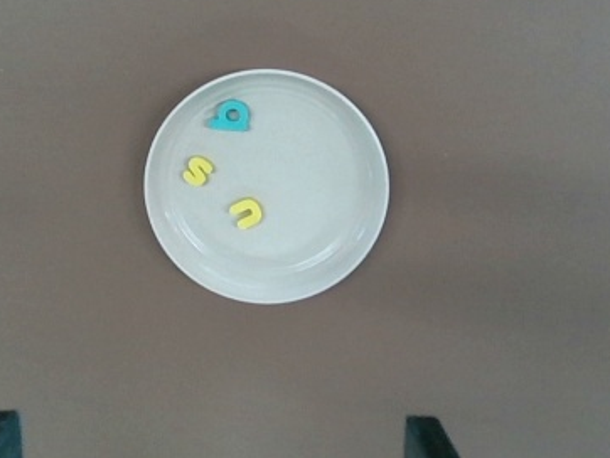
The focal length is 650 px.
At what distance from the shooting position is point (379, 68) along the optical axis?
0.52 metres

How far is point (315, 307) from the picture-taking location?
1.936ft

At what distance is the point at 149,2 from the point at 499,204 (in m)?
0.33

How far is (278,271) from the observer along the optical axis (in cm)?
57.2

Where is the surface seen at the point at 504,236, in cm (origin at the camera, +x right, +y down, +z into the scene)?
(16.9, 0.6, 56.9)

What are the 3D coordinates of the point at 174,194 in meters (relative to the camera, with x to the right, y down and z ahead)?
(-0.111, -0.029, 0.546)

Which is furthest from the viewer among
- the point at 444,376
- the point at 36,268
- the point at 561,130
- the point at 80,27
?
the point at 444,376

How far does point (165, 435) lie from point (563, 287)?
393 mm

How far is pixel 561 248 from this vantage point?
1.883 ft

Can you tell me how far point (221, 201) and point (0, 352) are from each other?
264 millimetres

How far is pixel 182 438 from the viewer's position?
2.086ft

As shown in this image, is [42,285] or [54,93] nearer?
[54,93]

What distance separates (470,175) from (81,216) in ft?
1.10

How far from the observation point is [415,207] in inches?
22.04

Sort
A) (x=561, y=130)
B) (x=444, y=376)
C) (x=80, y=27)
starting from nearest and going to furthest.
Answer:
(x=80, y=27)
(x=561, y=130)
(x=444, y=376)

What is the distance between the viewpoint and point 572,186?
0.56 meters

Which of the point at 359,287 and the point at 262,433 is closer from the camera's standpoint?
the point at 359,287

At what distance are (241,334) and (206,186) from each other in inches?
5.69

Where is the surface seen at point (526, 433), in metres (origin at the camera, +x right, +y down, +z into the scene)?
(0.206, 0.191, 0.634)

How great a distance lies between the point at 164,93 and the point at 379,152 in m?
0.18

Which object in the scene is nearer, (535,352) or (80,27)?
(80,27)

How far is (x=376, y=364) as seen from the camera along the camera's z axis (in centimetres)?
61.0

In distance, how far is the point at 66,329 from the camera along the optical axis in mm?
596
